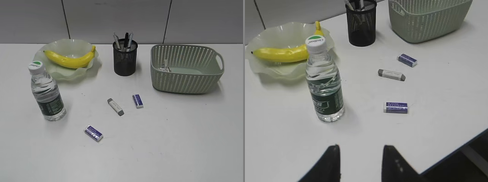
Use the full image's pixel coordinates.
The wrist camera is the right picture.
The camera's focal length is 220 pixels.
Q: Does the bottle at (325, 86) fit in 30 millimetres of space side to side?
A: No.
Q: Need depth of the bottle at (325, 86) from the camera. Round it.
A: Around 36 centimetres.
